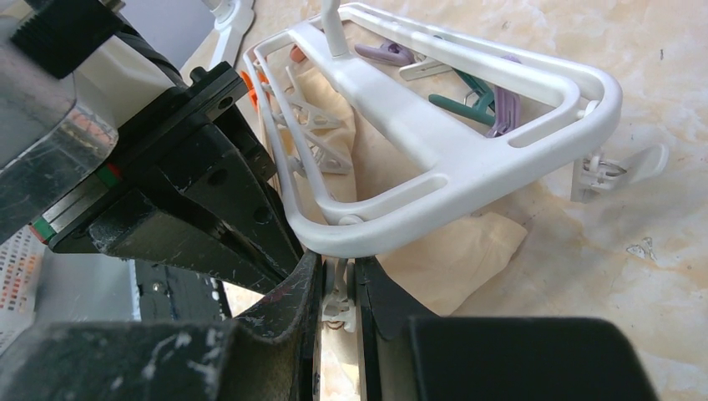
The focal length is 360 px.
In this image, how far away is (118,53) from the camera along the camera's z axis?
9.8 centimetres

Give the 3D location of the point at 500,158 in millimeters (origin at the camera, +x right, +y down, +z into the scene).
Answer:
(49, -15, 122)

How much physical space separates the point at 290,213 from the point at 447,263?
4.56 inches

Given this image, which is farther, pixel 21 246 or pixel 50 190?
pixel 21 246

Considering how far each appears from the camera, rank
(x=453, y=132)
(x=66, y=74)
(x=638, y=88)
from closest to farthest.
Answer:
(x=66, y=74) → (x=453, y=132) → (x=638, y=88)

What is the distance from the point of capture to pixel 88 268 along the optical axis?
1.741ft

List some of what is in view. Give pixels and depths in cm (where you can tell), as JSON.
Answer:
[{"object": "white hanger", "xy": [451, 142]}, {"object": "small white clip", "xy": [338, 307]}, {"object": "pale peach underwear", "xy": [451, 251], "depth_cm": 21.6}]

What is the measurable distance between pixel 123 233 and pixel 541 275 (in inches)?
7.93

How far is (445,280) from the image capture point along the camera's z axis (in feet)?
0.698

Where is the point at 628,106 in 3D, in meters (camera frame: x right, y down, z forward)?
(0.160, -0.056, 0.208)

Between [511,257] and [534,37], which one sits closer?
[511,257]

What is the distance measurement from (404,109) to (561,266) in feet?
0.410

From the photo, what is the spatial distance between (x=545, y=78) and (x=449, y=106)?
12.4 centimetres

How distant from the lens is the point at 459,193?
0.117 metres

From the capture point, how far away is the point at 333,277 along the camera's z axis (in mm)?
129

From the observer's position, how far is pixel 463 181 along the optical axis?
118 mm

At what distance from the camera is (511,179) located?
0.120 metres

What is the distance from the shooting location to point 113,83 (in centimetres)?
9.8
